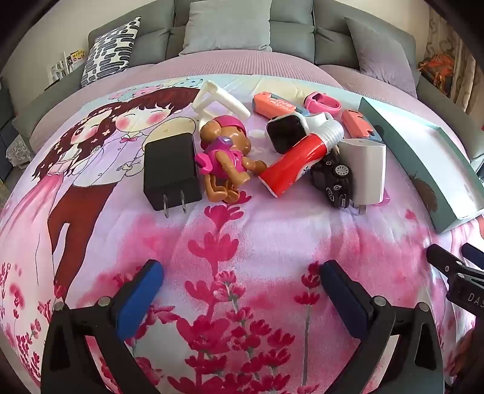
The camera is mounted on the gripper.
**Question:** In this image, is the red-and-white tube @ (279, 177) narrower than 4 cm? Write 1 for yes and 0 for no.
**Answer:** 1

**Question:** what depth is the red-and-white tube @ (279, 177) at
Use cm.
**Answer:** about 12.2 cm

